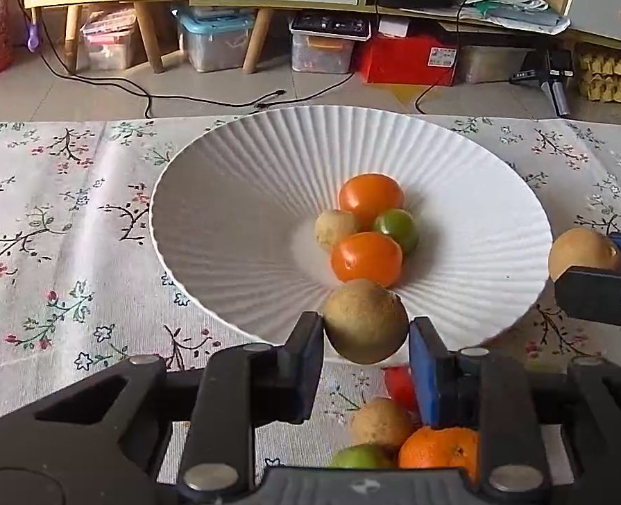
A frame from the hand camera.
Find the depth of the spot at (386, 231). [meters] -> 0.269 meters
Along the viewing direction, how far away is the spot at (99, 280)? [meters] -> 0.259 meters
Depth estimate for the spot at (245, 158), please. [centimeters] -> 30.6 centimeters
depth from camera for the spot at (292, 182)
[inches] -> 12.3 inches
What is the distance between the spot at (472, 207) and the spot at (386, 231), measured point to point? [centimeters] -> 6.1 centimeters
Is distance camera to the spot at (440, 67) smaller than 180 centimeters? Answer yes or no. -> Yes
